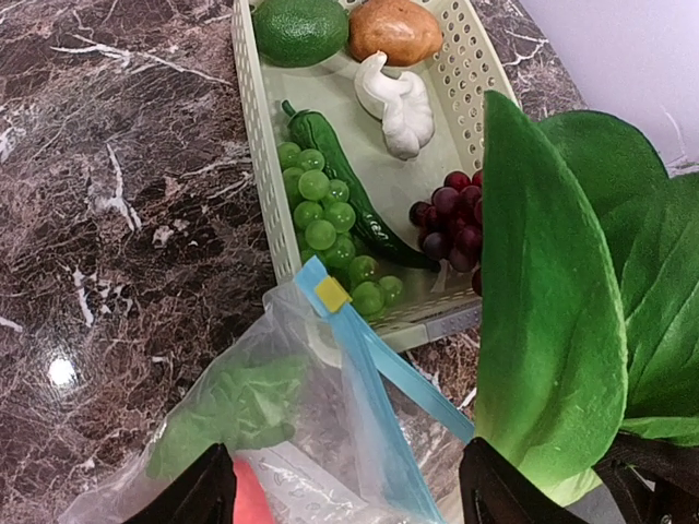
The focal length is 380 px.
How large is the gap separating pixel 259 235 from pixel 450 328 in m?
0.142

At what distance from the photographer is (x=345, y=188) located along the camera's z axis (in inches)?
9.21

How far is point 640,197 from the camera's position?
0.076 m

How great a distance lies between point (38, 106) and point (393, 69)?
1.021ft

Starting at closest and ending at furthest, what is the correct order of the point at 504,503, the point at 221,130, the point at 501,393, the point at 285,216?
the point at 504,503, the point at 501,393, the point at 285,216, the point at 221,130

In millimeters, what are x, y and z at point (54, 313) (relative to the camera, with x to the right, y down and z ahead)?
(-191, 34, 198)

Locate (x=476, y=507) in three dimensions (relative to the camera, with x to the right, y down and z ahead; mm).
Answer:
(35, 63, 78)

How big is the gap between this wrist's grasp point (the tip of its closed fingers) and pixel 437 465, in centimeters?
23.4

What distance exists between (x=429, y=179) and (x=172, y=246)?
8.46 inches

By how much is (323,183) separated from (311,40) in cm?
12.2

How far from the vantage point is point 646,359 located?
0.074m

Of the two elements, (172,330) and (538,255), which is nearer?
(538,255)

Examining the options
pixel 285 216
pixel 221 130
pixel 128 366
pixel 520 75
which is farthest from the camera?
pixel 520 75

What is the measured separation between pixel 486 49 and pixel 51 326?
396mm

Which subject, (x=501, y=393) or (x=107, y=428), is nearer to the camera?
(x=501, y=393)

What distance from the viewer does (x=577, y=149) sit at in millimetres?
92

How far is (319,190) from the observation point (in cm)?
21.9

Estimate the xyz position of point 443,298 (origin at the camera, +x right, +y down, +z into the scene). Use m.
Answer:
(0.080, 0.027, 0.280)

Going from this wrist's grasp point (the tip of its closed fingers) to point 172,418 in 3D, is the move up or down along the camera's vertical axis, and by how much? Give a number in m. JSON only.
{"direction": "down", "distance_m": 0.048}

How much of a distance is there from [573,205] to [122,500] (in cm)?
29.2

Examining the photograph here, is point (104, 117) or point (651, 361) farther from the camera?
point (104, 117)

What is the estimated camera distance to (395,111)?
0.877ft

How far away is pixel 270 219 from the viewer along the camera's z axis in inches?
9.35

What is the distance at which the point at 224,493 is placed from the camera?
0.271ft

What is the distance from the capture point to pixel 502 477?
67 mm

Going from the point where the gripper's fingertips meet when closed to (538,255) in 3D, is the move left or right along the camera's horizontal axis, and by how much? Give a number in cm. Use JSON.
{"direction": "right", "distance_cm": 4.4}

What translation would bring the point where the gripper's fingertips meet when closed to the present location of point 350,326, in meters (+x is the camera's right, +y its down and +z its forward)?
(0.001, -0.032, 0.038)
